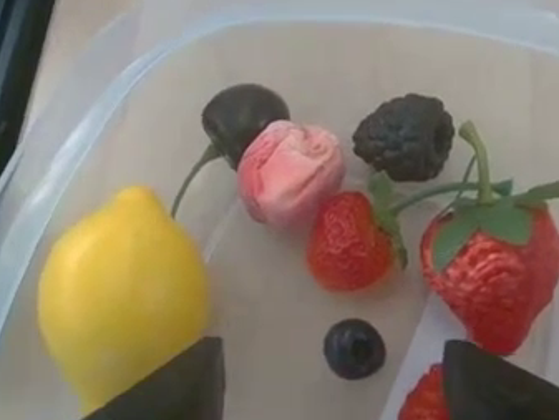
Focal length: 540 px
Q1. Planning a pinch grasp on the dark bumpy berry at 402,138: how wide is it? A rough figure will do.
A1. about 26 millimeters

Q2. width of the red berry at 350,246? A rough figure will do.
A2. about 21 millimeters

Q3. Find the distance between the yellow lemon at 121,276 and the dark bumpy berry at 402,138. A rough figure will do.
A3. about 78 millimeters

